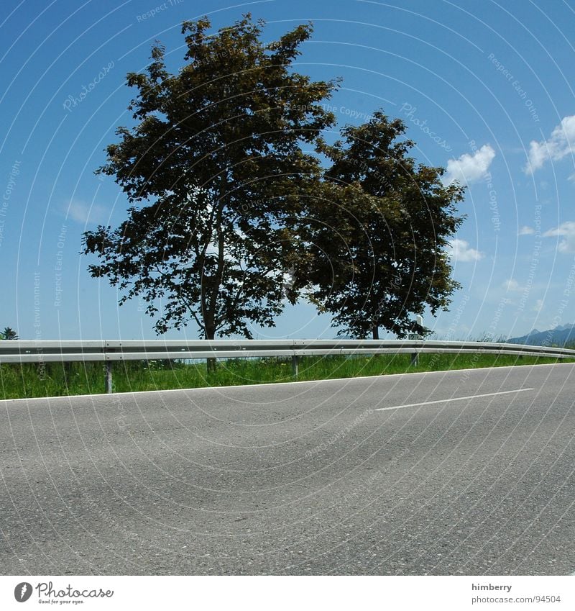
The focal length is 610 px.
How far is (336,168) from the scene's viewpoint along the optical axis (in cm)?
3125

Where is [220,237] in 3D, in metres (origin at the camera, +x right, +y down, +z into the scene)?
(-2.20, -2.23, 19.92)

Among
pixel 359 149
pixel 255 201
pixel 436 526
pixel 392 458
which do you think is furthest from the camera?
pixel 359 149

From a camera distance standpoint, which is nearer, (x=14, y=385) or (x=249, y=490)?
(x=249, y=490)

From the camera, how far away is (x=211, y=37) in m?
20.7

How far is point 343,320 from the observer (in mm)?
30719

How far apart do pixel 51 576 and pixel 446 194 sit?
96.7 ft

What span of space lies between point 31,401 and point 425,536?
285 inches

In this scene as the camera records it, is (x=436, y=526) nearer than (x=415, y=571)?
No

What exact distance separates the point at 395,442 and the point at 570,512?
2.35 m

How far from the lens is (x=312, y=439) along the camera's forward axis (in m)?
6.83

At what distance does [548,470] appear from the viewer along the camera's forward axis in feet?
18.6

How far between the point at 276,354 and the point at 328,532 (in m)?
10.2

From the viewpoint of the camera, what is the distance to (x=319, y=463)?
18.9 ft

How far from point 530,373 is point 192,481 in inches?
493

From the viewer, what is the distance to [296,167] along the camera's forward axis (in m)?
20.7

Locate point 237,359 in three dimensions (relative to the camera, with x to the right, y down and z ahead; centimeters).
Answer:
(-114, 123, 1390)

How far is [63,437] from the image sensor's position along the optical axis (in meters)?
6.86

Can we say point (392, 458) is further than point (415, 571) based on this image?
Yes

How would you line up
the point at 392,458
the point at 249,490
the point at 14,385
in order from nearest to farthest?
1. the point at 249,490
2. the point at 392,458
3. the point at 14,385

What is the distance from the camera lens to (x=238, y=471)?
18.0 feet

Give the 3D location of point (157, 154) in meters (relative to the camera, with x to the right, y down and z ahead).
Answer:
(-4.23, -4.93, 19.91)

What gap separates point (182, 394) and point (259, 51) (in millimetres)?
14784
